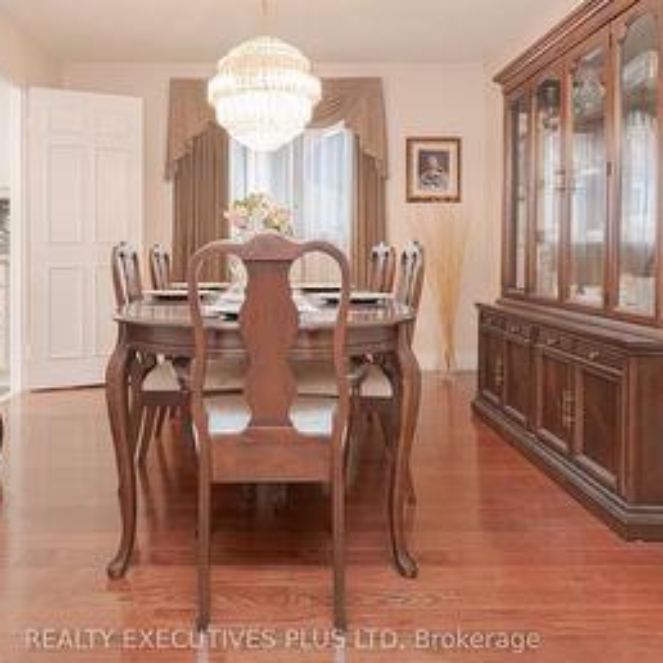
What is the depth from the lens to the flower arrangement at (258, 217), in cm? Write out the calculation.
Edge pixels: (223, 215), (290, 211)
Actual span parallel to the image plane ≈ 32.3 cm
Span in pixels = √((290 − 223)² + (215 − 211)²) = 67 px
Focal length ≈ 700 px
Distance = focal length × actual span ÷ span in pixels = 700 × 32.3 ÷ 67 = 337.5 cm
